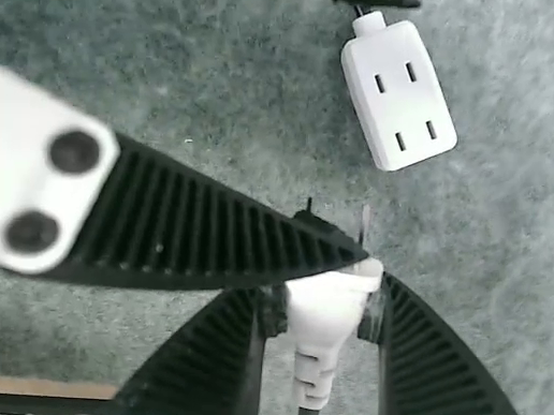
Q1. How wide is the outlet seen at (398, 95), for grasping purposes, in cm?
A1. 3.3 cm or so.

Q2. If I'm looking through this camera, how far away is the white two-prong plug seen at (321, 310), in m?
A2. Around 0.122 m.

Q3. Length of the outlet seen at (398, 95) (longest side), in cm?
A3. I make the outlet seen at (398, 95) about 6.1 cm.

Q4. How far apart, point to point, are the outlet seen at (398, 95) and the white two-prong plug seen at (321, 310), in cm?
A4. 9.5 cm or so.

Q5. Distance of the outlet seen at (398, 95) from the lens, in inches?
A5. Approximately 7.2 in.

